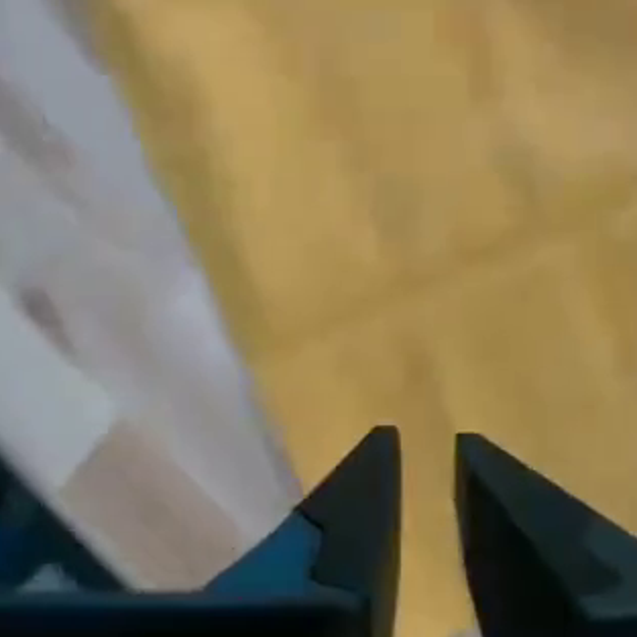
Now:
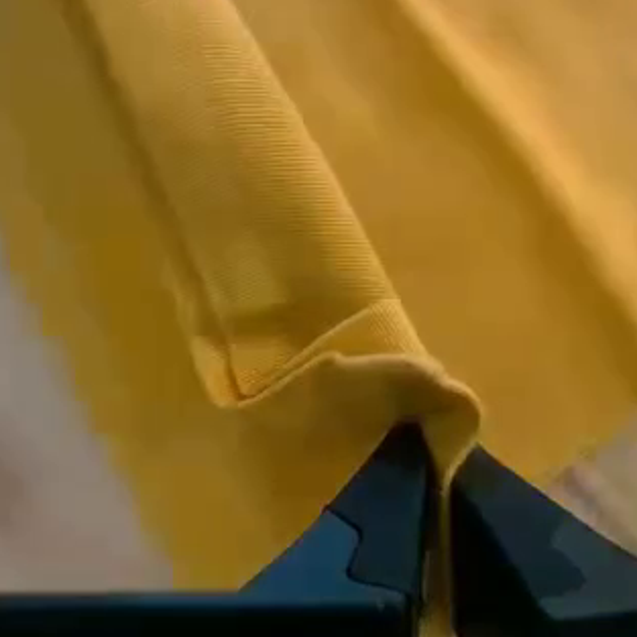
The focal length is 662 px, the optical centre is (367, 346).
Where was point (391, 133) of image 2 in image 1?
out of view
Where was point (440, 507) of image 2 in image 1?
on the gripper
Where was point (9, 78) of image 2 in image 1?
out of view
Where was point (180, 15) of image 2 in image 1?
out of view
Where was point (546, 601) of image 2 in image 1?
on the gripper
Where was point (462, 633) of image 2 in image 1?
on the gripper
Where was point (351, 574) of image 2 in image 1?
on the gripper
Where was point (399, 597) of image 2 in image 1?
on the gripper
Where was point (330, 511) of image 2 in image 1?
on the gripper
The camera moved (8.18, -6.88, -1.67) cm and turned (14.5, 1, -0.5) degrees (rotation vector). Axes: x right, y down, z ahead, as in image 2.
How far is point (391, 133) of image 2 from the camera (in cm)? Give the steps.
Same point in image 1: out of view, so can't triangulate
Estimated depth ≈ 21.2 cm
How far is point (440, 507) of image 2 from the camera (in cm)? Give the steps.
Same point in image 1: it moves with the camera, so can't triangulate
Estimated depth ≈ 8.9 cm
